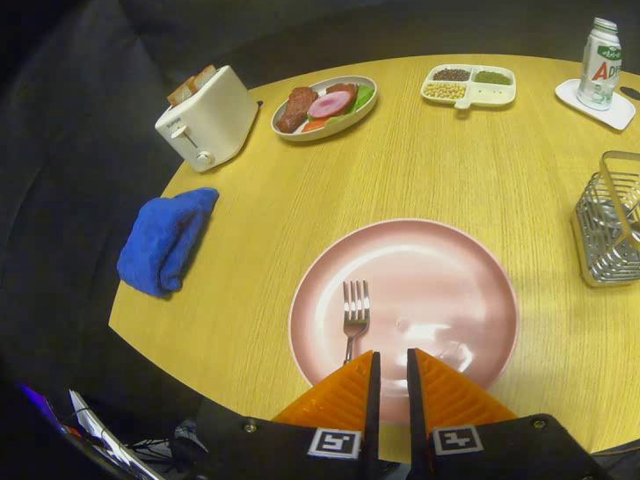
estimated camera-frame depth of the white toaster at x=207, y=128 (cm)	42.7
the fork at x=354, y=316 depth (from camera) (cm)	25.1
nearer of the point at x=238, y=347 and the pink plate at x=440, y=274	pink plate at x=440, y=274
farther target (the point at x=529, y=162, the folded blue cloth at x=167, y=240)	folded blue cloth at x=167, y=240
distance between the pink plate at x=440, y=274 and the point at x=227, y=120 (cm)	45.9
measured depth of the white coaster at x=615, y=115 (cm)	20.9
